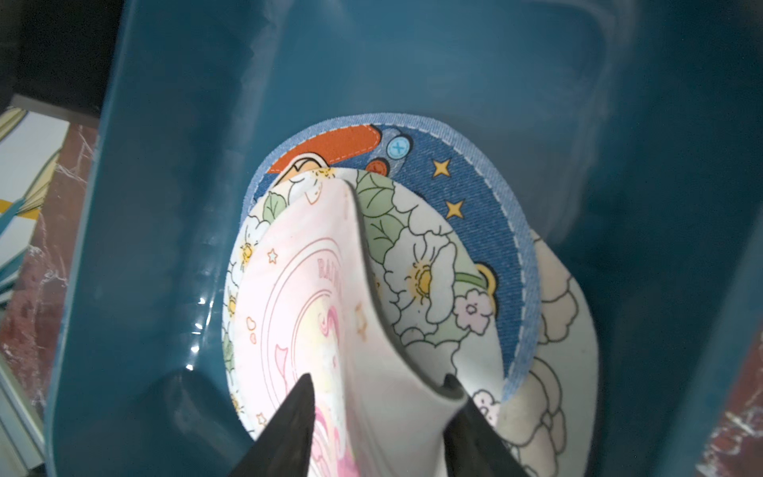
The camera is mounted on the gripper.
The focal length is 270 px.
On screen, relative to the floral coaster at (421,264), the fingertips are lower.
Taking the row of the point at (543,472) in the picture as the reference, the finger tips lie above it.
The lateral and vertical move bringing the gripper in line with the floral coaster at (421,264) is 2.1 cm right and 1.9 cm up.
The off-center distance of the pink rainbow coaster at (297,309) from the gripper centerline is 4.4 cm left.
